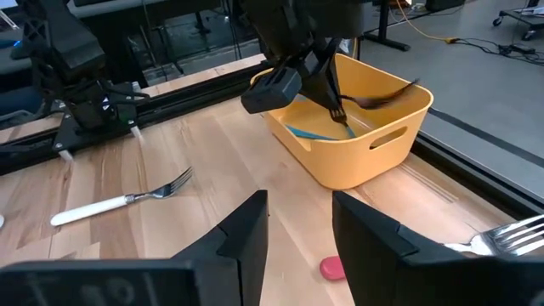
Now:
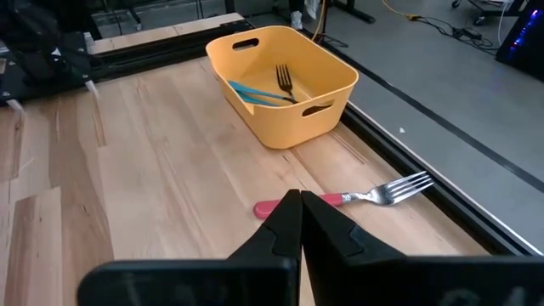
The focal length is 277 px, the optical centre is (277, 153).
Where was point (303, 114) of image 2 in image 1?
[371, 146]
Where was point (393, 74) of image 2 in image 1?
[438, 99]
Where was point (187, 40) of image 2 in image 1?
[227, 80]
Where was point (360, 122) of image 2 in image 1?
[438, 151]
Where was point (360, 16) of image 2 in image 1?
[394, 45]
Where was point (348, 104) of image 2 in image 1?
[419, 132]
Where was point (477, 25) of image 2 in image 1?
[526, 39]
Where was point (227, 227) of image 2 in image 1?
[289, 293]
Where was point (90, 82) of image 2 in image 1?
[135, 127]
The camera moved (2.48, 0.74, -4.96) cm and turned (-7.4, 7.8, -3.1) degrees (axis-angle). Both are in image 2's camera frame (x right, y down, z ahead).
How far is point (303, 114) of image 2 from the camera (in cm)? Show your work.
Match in image 1: (371, 146)
Lens distortion: small
Without the rotation = (371, 146) rotated by (7.4, -7.8, 3.1) degrees = (332, 115)
Disparity in x = 332 - 303 = 29 px
Pixels from centre = 332 - 277 = 55 px
Depth = (focal length * move right - pixels from centre * move ahead) / disparity = (277 * 2.48 - 55 * (-4.96)) / 29 = (686.96 - (-272.8)) / 29 = 959.76 / 29 = 33.1 cm
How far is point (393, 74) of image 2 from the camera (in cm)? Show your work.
Match in image 1: (438, 99)
Lens distortion: small
Without the rotation = (438, 99) rotated by (7.4, -7.8, 3.1) degrees = (398, 73)
Disparity in x = 398 - 393 = 5 px, too small to triangulate
Depth ~ 218.4 cm
